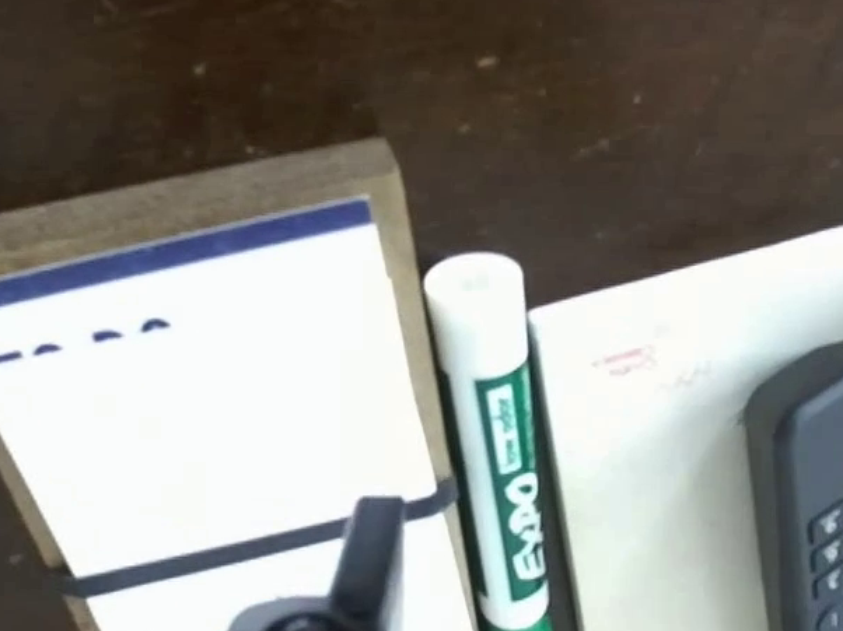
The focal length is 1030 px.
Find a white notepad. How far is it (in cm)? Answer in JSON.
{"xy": [209, 434], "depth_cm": 18.6}
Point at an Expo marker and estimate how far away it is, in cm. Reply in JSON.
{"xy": [496, 462], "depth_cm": 20.7}
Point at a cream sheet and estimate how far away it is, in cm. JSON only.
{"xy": [657, 504], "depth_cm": 24.4}
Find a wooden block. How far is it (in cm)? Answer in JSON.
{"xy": [153, 221], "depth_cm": 16.9}
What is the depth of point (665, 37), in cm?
18.9
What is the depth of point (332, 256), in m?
0.174
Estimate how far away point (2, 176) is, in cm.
17.5
